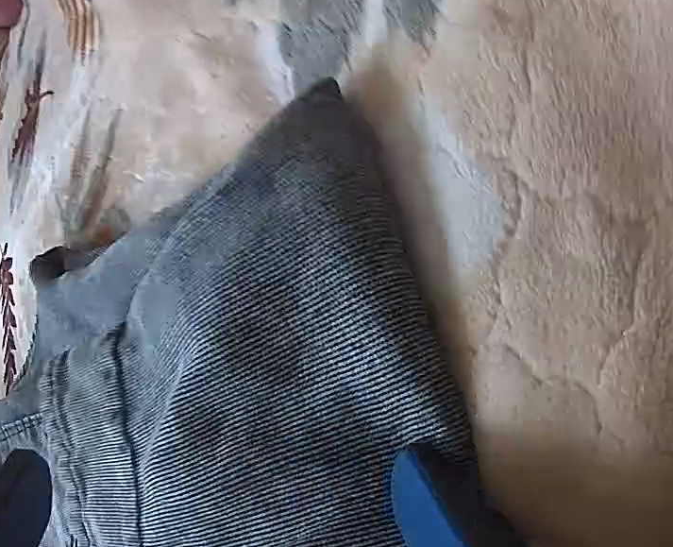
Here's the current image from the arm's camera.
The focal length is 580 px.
- How far is point (111, 216) beyond point (652, 193) as seen from the camera?
(A) 14.9 inches (B) 7.1 inches
- B
- Distance, point (141, 523) to point (111, 216)?
(A) 9.5 inches (B) 15.3 inches (C) 24.7 inches (D) 5.9 inches
- D
- Which is nearer to the camera, would you say: point (104, 421) or point (457, 385)?
(A) point (104, 421) (B) point (457, 385)
- B
- Between point (263, 350) and point (457, 385), how far is it?
(A) 1.8 inches (B) 3.2 inches
- A
- Could you tell me how far apart point (104, 421) and point (47, 162) really are?
(A) 31.7 inches (B) 17.1 inches (C) 58.8 inches (D) 9.2 inches
- D
